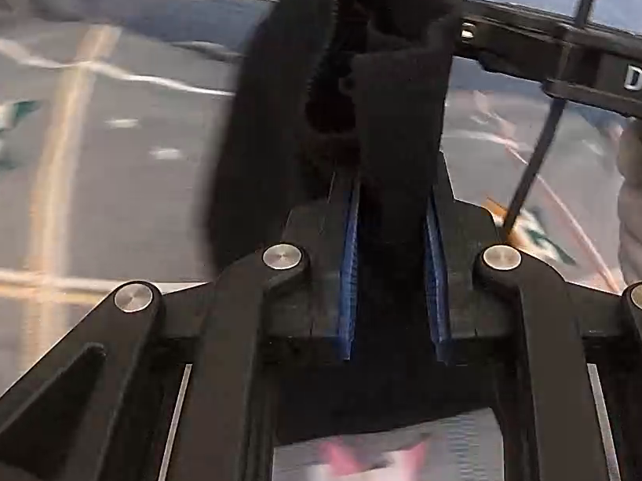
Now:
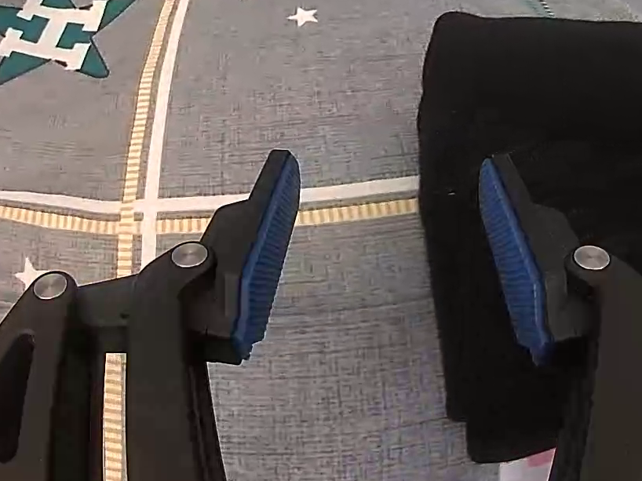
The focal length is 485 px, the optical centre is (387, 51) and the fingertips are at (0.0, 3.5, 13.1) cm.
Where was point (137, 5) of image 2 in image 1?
[37, 113]
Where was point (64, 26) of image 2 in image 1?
out of view
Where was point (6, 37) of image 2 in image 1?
out of view
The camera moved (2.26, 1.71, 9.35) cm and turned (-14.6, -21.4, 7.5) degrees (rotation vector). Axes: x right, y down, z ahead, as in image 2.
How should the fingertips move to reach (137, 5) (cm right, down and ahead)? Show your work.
In image 1: (37, 113)
Lens distortion: too large to triangulate
Estimated depth ~ 27.2 cm
Right of the camera ~ -15.6 cm
Down from the camera ~ -2.9 cm
Offset = (right, down, depth) - fingertips = (-15.6, -2.9, 27.2) - (0.0, 3.5, 13.1) = (-15.6, -6.4, 14.1) cm
Between the fingers? no
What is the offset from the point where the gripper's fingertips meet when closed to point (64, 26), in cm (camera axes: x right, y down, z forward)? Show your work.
In image 1: out of view, so can't triangulate
Estimated depth ~ 25.0 cm
Right of the camera ~ -19.9 cm
Down from the camera ~ -1.5 cm
Offset = (right, down, depth) - fingertips = (-19.9, -1.5, 25.0) - (0.0, 3.5, 13.1) = (-19.9, -5.0, 11.9) cm
Between the fingers? no
